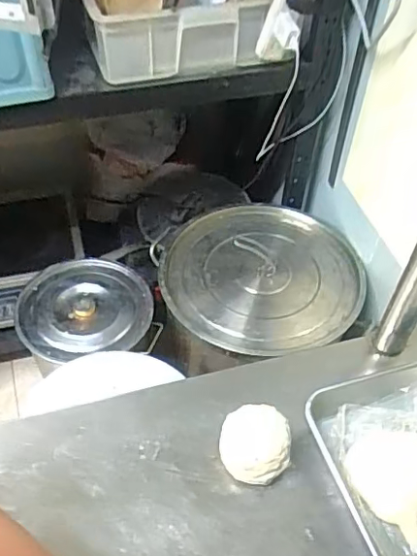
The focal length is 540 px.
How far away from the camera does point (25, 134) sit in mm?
1757

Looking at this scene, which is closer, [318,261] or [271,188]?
[318,261]

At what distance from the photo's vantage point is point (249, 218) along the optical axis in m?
1.438

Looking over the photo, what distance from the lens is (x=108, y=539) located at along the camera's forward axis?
49.7 centimetres

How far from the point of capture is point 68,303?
1323mm

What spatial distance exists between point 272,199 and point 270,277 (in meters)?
0.346

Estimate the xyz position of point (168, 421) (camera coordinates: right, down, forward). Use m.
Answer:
(-0.046, 0.162, 0.588)

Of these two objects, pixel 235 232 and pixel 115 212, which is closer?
pixel 235 232

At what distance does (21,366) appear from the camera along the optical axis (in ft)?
5.509

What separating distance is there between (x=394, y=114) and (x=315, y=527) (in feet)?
3.176

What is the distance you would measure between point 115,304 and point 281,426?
85.9 centimetres

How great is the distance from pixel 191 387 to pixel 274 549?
0.206 m

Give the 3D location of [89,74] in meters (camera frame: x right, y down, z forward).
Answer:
(-0.240, -0.393, 1.210)

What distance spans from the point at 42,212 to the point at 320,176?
836mm

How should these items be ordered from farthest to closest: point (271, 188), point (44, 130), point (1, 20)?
point (44, 130), point (271, 188), point (1, 20)

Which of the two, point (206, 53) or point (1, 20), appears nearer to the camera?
point (1, 20)

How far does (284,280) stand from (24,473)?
0.840 meters

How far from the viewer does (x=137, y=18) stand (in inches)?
43.34

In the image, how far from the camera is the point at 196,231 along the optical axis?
55.93 inches

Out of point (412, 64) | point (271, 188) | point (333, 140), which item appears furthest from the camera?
point (271, 188)

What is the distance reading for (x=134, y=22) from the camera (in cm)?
110.5

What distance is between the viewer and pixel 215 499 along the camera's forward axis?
1.735 ft

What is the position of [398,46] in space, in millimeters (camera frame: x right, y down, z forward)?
(334, -391, 1062)
